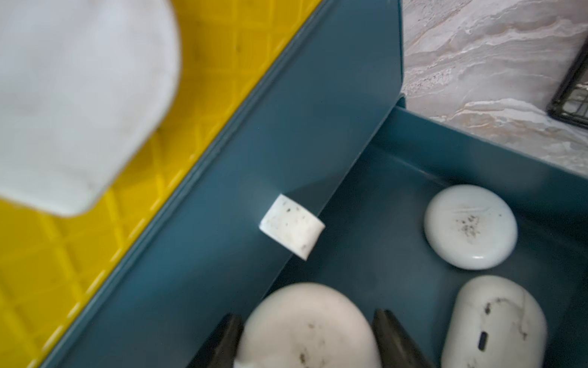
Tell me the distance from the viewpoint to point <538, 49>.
0.185 m
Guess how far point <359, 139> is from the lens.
0.123 m
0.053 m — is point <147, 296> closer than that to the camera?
nope
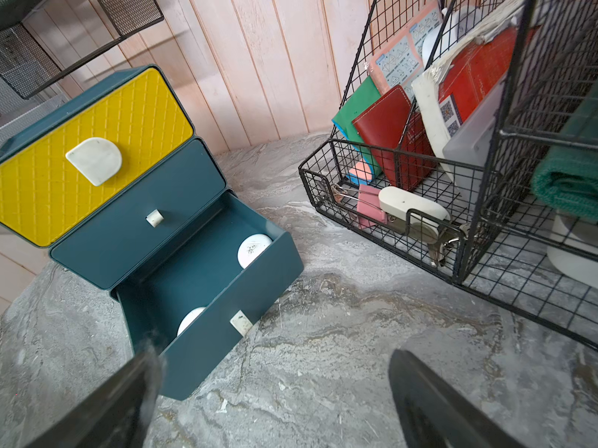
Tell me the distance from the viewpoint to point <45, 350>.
0.367 m
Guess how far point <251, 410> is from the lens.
0.228 m
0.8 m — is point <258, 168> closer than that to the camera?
yep
